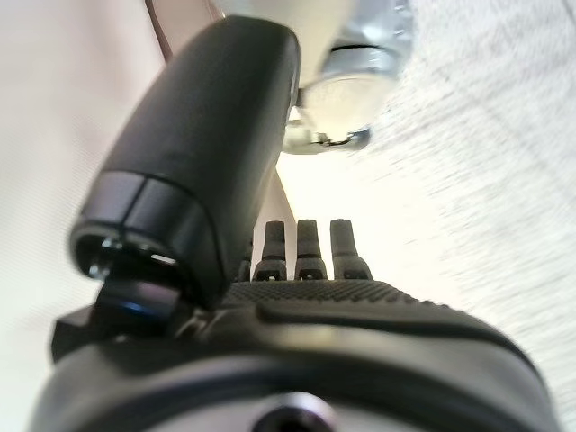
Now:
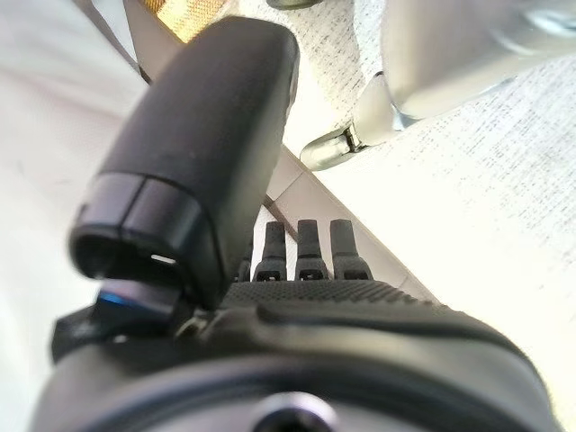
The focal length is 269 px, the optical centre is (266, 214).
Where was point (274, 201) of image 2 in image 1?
hidden
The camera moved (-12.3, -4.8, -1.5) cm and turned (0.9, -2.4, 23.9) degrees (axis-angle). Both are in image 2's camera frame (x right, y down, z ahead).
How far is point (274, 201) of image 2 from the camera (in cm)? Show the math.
In image 1: hidden, so can't triangulate
Depth by eye ≈ 46.3 cm
